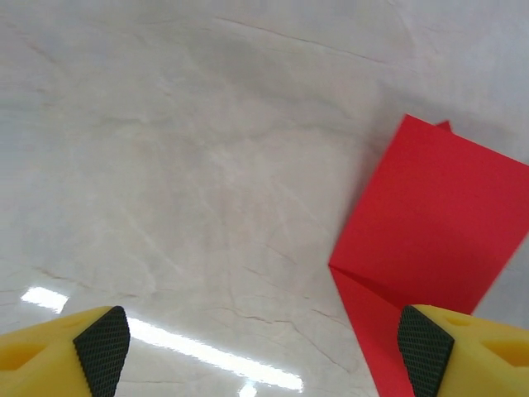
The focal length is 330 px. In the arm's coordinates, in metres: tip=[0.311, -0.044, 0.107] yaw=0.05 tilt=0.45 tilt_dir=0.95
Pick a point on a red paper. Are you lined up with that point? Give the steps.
Red paper: pixel (438, 222)
Where the gripper would land: (213, 247)
Offset right in the image ~ 0.127 m
Offset up in the image ~ 0.011 m
Image right, in the arm's axes = (cos(yaw), sin(yaw)) = (cos(0.05), sin(0.05)) = (0.999, 0.050)
Image up, in the arm's axes = (-sin(yaw), cos(yaw)) = (-0.050, 0.999)
Move = offset right * image right + offset up * image up = 0.127 * (0.999, 0.050) + 0.011 * (-0.050, 0.999) = (0.126, 0.017) m
Target = tip + move = (0.311, -0.044) + (0.126, 0.017) = (0.437, -0.027) m
Distance to move = sqrt(0.126**2 + 0.017**2) = 0.127 m
Lined up (within 0.02 m)? 0.127 >= 0.02, so no
